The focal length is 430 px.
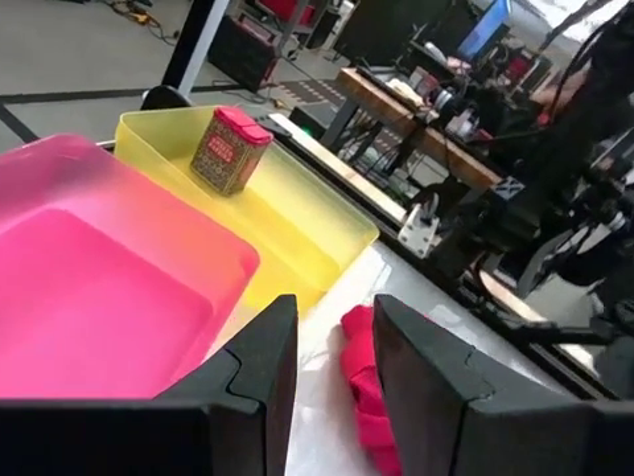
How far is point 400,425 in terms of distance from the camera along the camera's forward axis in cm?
8.5

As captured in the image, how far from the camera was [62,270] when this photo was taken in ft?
1.026

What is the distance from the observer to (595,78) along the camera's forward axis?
0.508 meters

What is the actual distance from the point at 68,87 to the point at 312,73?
260.7 centimetres

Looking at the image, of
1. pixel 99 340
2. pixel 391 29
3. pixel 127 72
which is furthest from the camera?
pixel 391 29

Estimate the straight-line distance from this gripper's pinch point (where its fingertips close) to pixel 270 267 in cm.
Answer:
25.5

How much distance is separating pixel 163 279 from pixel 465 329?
40.6 centimetres

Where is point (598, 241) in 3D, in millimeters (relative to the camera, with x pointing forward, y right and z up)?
(1923, 1241, -15)

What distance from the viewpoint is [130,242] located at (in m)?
0.365

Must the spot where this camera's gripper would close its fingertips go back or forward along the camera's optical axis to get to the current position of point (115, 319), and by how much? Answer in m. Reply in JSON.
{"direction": "forward", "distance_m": 0.197}

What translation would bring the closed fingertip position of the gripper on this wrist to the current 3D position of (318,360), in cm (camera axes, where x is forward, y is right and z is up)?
(28.1, -0.4, -9.2)

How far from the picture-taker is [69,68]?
7.099ft

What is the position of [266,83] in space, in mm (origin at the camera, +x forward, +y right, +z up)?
(3446, -414, 1241)

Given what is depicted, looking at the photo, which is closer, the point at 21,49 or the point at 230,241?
the point at 230,241

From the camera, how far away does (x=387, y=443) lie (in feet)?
1.065

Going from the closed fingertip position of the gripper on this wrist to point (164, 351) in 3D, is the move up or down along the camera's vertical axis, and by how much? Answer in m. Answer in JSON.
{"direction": "down", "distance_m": 0.063}

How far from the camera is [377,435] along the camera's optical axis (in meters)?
0.329

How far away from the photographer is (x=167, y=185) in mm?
373

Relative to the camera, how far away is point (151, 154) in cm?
37.0

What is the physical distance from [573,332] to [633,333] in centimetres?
16.5

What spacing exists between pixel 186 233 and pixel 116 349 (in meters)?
0.107

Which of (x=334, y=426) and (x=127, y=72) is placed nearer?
(x=334, y=426)

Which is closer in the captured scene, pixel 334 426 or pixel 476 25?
pixel 334 426

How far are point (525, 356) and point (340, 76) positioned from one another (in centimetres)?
123.8

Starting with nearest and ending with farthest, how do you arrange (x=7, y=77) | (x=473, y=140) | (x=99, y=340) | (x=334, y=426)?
1. (x=99, y=340)
2. (x=334, y=426)
3. (x=473, y=140)
4. (x=7, y=77)

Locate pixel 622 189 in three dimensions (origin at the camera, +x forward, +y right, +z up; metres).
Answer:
(1.432, 1.000, 0.158)

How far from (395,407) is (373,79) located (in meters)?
1.667
